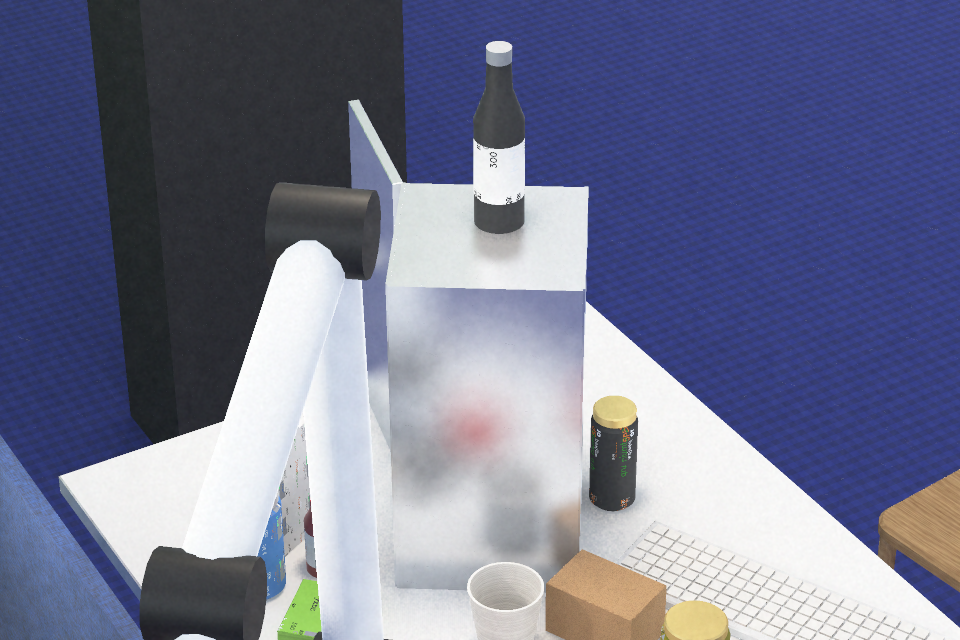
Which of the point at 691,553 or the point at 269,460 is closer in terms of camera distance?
the point at 269,460

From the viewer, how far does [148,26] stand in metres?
4.117

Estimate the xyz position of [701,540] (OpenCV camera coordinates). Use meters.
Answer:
(0.280, 0.279, 3.075)

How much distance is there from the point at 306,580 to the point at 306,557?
4.6cm

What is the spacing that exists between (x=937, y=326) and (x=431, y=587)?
2321 millimetres

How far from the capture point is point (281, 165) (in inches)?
173.37

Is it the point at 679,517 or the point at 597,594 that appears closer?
the point at 597,594

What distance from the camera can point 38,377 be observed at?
4.945m

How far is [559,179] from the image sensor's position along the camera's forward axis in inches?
220.19

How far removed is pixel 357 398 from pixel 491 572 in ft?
1.855

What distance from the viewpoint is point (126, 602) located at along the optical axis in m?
4.360

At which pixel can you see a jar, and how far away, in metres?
(613, 453), 3.089 metres

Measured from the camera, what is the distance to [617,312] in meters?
5.132

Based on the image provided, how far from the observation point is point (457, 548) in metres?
2.982

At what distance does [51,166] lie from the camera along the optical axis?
18.552ft

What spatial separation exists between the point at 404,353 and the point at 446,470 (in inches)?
6.89

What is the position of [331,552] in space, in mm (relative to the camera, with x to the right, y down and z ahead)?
(-155, 242, 2536)

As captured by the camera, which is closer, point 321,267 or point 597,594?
point 321,267

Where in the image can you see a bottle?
[499, 148]
